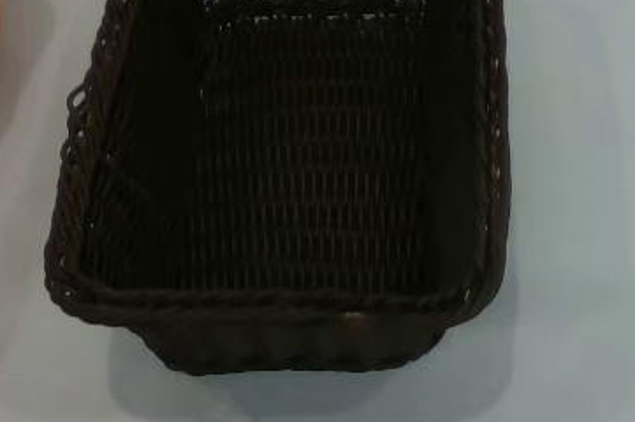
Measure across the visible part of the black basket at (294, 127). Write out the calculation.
Actual size ≈ 19.8 cm
Edge pixels: (83, 81), (509, 148)
Apparent size = √((509 - 83)² + (148 - 81)²) = 431 px
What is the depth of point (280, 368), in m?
0.510
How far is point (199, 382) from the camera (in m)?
0.522
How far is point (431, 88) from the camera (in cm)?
60.3
